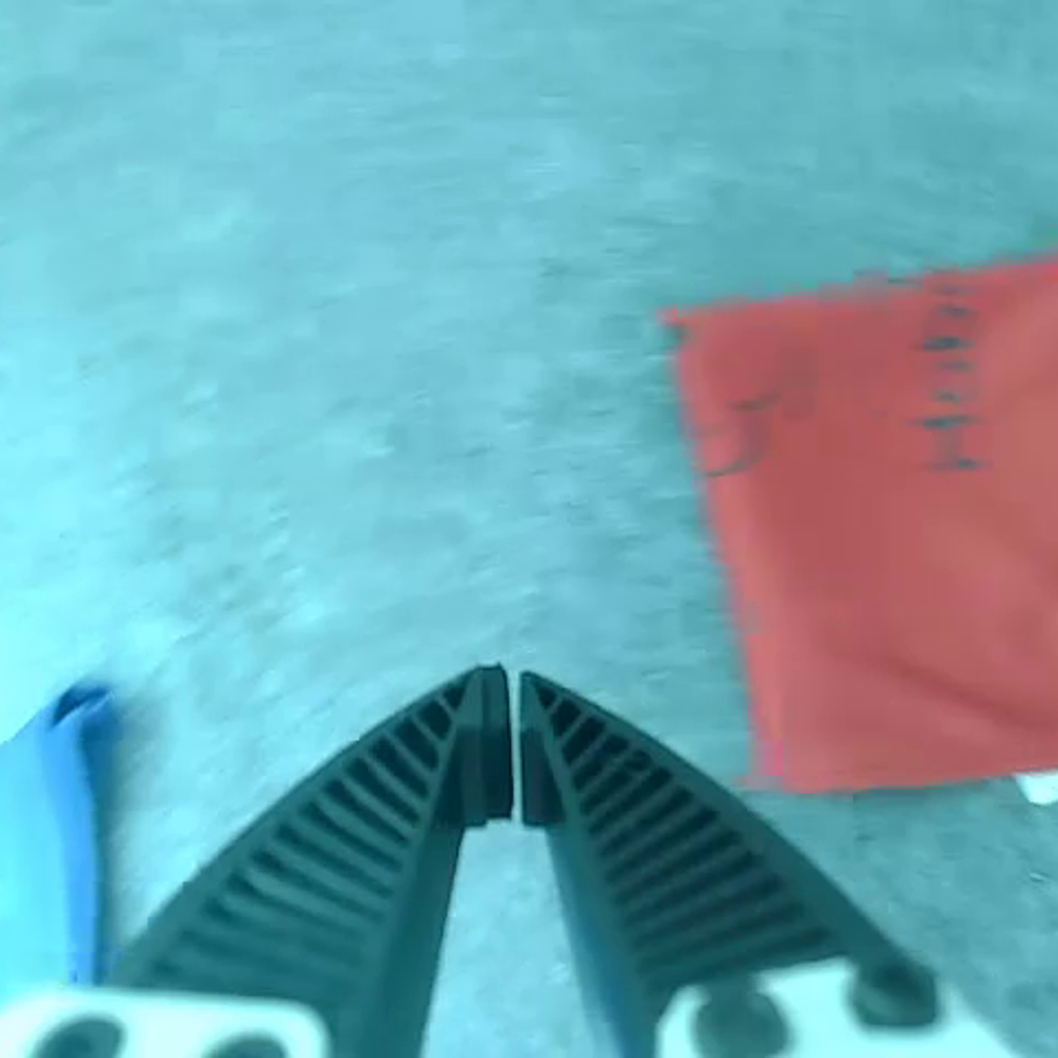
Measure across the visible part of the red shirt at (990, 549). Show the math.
True size ≈ 15.3 cm
Endpoints: (972, 270), (1006, 774)
Size in pixels = sqrt((1006 - 972)^2 + (774 - 270)^2) = 505 px
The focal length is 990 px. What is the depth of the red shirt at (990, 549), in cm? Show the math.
Distance = focal length * true size / size in pixels = 990 * 15.3 / 505 = 30.0 cm
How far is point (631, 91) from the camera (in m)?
0.335
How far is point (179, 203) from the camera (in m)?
0.344
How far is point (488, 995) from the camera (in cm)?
29.7
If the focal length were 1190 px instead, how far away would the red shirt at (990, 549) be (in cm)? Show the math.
Distance = focal length * true size / size in pixels = 1190 * 15.3 / 505 = 36.1 cm
